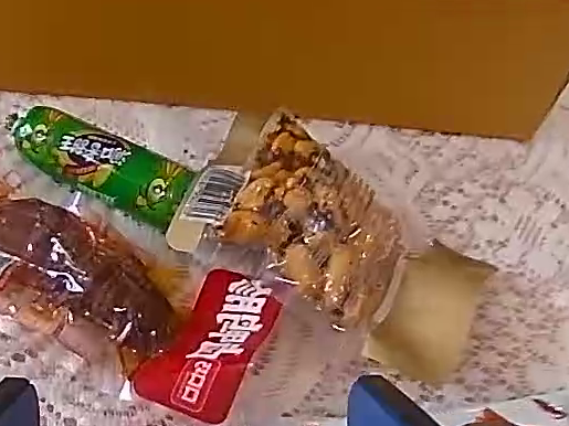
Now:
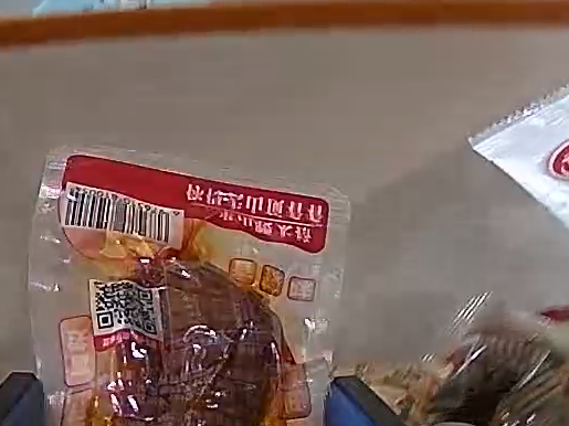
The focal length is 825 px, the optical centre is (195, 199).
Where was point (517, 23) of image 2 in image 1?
out of view
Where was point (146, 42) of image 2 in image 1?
out of view
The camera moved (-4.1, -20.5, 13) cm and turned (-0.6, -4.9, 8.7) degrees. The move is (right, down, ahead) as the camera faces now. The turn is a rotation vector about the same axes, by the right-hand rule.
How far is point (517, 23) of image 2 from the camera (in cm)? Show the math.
Match in image 1: out of view, so can't triangulate
Depth ≈ 29.2 cm
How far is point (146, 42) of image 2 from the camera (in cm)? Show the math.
Match in image 1: out of view, so can't triangulate
Depth ≈ 27.4 cm
